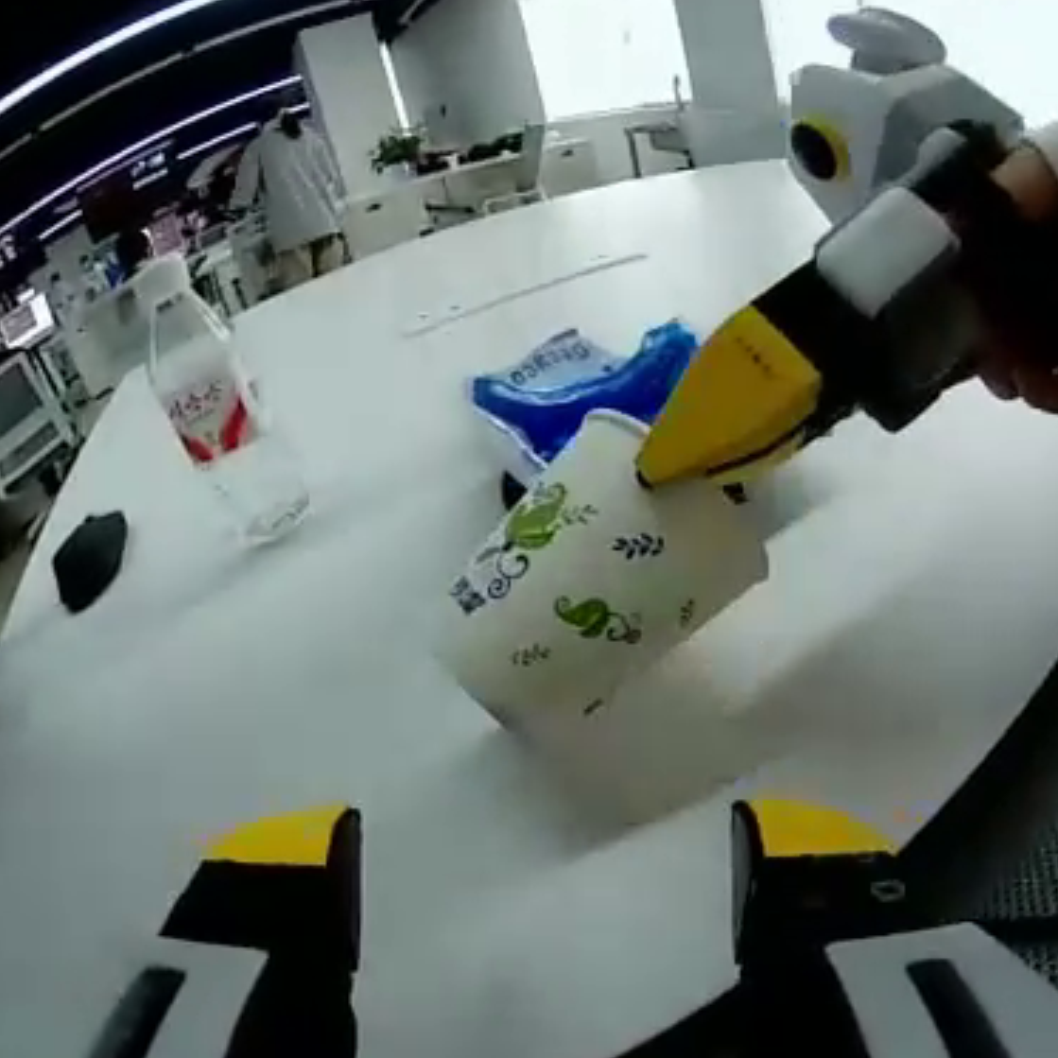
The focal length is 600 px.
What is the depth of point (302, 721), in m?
0.228
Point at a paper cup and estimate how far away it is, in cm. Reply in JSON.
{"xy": [602, 571], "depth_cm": 14.7}
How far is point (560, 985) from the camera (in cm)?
13.7
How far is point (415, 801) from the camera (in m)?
0.192
